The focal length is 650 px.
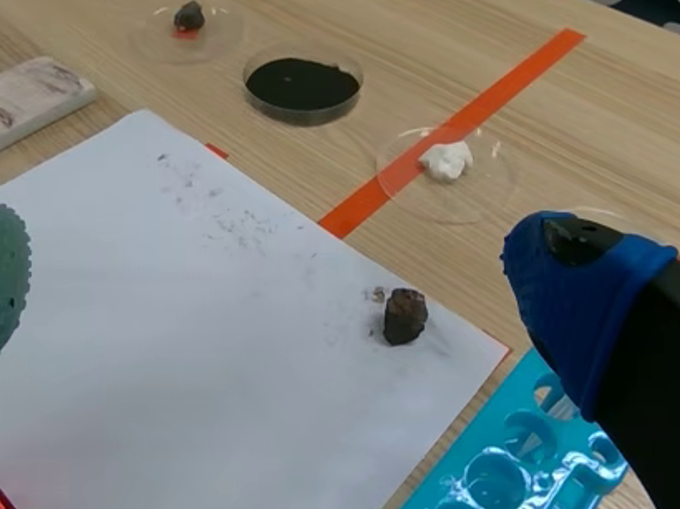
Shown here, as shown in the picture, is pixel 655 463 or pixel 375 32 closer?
pixel 655 463

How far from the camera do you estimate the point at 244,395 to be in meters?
0.320

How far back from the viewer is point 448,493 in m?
0.276

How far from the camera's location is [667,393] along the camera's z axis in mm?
86

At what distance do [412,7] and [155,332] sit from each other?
38.5 centimetres

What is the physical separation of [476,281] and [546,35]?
289mm

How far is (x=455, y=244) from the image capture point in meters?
0.391

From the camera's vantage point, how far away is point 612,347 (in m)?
0.097

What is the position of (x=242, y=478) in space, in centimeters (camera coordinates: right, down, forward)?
(-4.3, 10.0, 29.4)

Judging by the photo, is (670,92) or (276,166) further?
(670,92)

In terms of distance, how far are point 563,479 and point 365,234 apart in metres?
0.174

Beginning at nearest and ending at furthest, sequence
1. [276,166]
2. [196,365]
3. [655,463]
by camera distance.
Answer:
[655,463]
[196,365]
[276,166]

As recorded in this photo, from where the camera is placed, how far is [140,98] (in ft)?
1.528

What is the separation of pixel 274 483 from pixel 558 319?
219 mm

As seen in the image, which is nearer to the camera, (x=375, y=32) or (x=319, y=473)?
(x=319, y=473)

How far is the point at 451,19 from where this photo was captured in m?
0.561

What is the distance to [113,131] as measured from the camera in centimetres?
43.9

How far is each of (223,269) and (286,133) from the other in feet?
0.413

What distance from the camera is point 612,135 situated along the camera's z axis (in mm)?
468

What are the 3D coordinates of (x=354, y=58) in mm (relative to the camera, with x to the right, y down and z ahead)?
(11, -157, 513)

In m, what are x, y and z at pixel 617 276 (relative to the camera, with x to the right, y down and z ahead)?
(0.039, 0.003, 0.092)

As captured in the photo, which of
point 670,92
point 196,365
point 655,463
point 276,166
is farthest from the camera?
point 670,92

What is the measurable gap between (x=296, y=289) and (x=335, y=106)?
16.3cm
